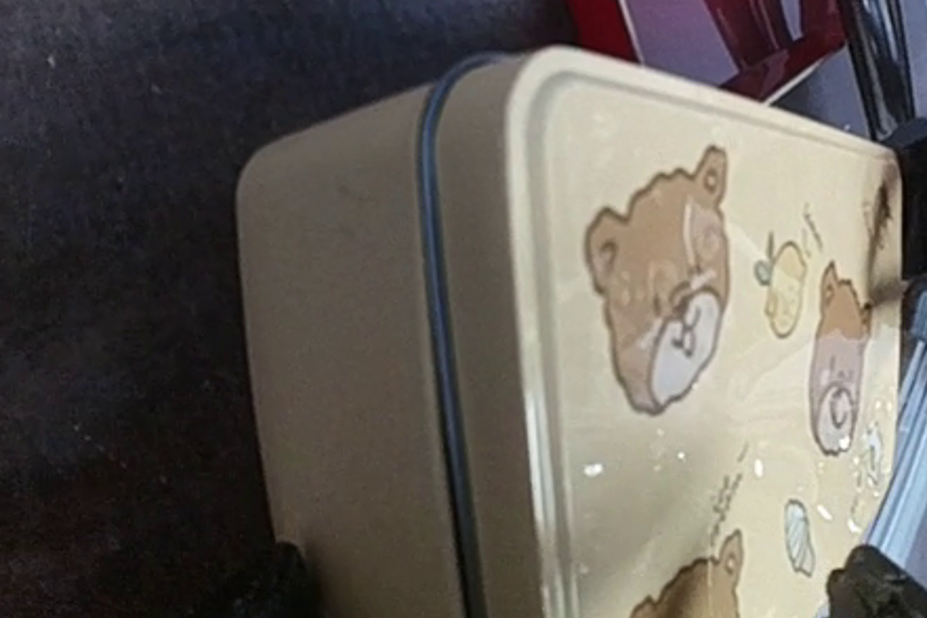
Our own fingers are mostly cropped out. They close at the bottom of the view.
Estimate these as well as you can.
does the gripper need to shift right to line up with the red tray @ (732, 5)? yes
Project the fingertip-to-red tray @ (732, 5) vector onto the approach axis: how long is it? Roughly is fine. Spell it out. twenty centimetres
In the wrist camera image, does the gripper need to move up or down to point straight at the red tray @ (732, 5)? up
